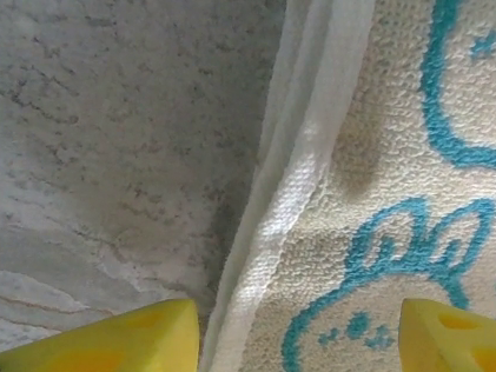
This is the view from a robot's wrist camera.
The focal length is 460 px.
What lateral offset do the fingertips have to make up to be aligned with the towel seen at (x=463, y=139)?

Approximately 3.3 cm to the right.

How much reach is still needed along the approach axis to get level with the towel?

About 1.7 cm.

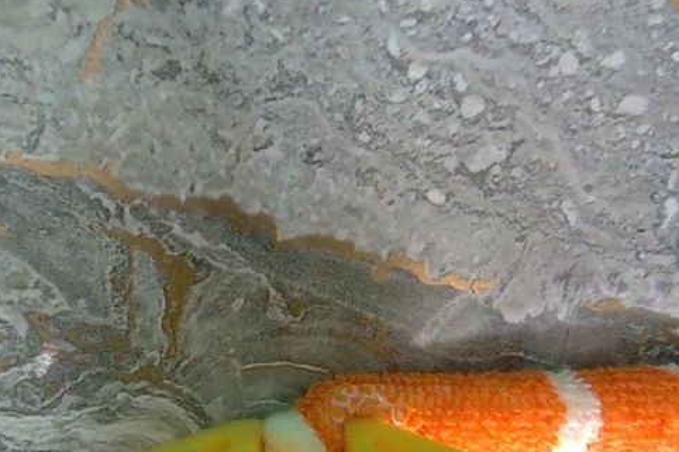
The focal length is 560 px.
What lateral offset do the fingertips have to make up to be aligned with the orange towel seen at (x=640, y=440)?

Approximately 5.4 cm to the right.

